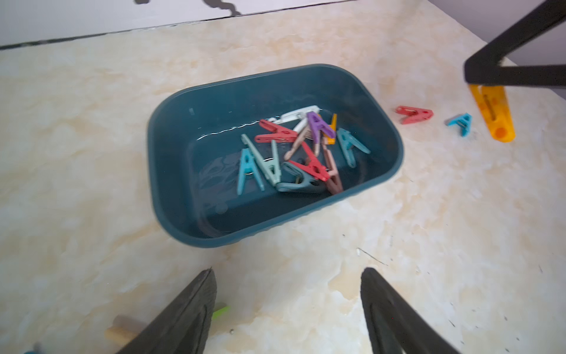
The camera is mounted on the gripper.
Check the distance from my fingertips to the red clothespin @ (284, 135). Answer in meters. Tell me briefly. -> Looks like 0.19 meters.
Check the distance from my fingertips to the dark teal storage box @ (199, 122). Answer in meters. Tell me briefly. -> Looks like 0.21 meters.
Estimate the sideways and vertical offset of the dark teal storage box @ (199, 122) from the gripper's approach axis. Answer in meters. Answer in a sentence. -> It's 0.10 meters left and 0.03 meters up in the gripper's frame.
